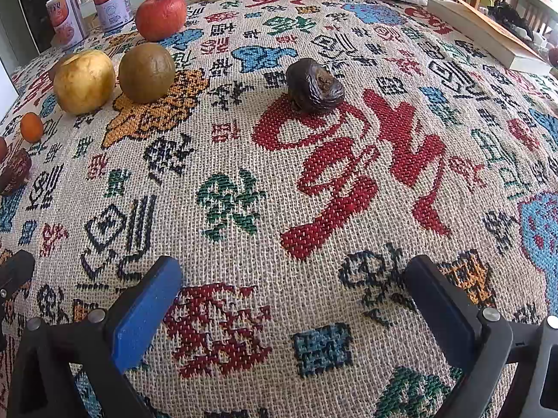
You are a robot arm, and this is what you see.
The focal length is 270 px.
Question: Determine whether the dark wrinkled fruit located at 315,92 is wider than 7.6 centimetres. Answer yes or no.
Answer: no

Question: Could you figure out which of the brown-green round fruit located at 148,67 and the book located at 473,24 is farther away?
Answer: the book

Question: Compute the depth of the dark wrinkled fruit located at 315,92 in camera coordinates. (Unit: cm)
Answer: 14.8 centimetres

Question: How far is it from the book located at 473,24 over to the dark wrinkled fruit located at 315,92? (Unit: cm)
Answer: 32.4 centimetres

